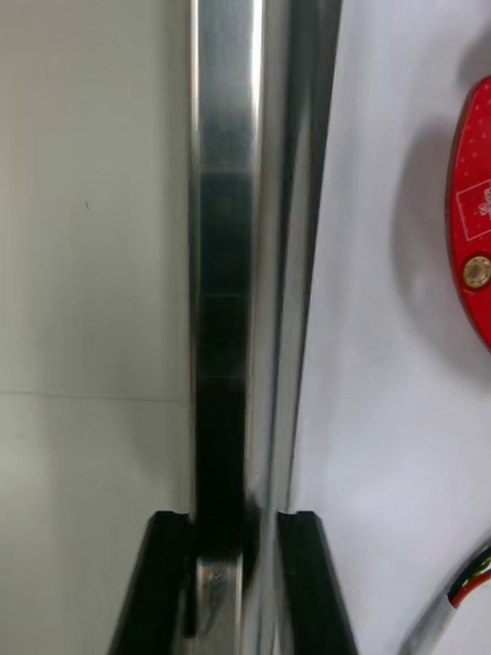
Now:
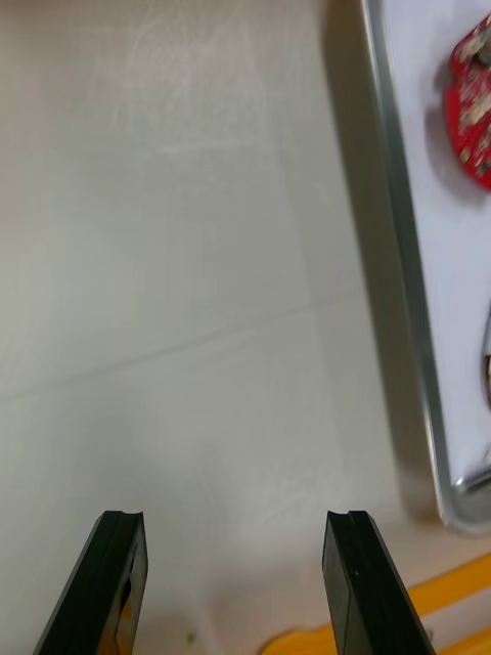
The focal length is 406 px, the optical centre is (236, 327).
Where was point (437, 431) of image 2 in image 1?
out of view
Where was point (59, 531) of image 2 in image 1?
out of view
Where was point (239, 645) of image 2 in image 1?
out of view
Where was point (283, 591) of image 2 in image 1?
out of view
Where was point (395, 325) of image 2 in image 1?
out of view
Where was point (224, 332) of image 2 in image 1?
out of view
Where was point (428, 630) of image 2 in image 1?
out of view
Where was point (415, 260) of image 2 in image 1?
out of view
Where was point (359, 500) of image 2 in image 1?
out of view
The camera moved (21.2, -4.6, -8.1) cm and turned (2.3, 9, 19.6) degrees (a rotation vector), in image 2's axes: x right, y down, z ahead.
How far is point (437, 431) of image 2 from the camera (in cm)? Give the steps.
Match in image 1: out of view, so can't triangulate
Estimated depth ~ 23.9 cm
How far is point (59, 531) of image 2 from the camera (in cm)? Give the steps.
Match in image 1: out of view, so can't triangulate
Estimated depth ~ 22.0 cm
